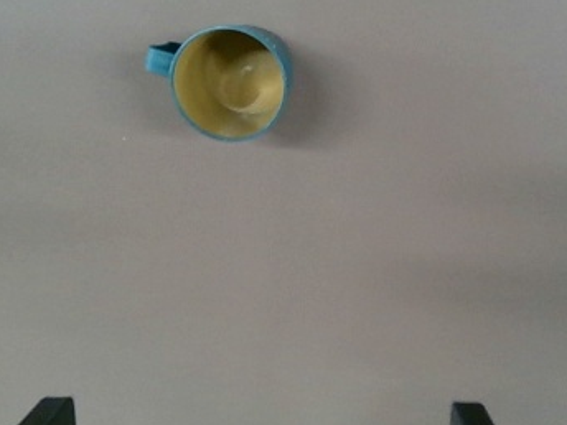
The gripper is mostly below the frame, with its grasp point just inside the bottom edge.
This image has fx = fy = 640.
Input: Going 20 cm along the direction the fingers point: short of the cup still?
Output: Yes
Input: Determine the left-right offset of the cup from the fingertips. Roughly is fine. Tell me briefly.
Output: Close to 5 cm left.
